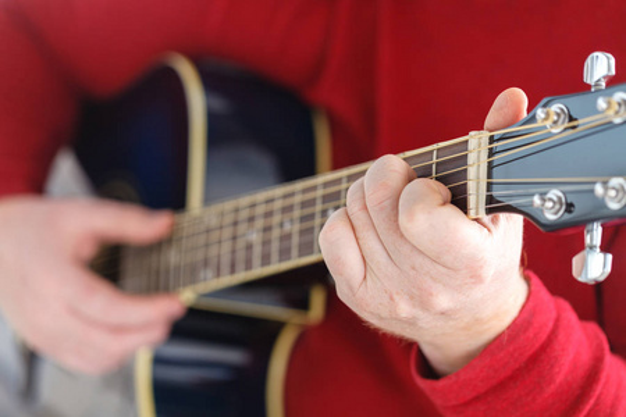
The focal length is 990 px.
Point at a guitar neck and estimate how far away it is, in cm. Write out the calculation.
Position in the image: (277, 224)
Endpoints: (121, 280), (486, 152)
Span in the image = √((486 − 121)² + (280 − 152)²) = 387 px
Physical span ≈ 26.5 cm
Depth = focal length × physical span / span in the image = 990 × 26.5 / 387 = 67.8 cm
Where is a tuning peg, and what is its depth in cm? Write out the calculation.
Position in the image: (591, 257)
Endpoints: (590, 282), (596, 221)
Span in the image = √((596 − 590)² + (282 − 221)²) = 61 px
Physical span ≈ 2.7 cm
Depth = focal length × physical span / span in the image = 990 × 2.7 / 61 = 43.8 cm
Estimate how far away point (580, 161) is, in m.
0.436
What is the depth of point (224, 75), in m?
0.789
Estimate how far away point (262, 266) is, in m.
0.670
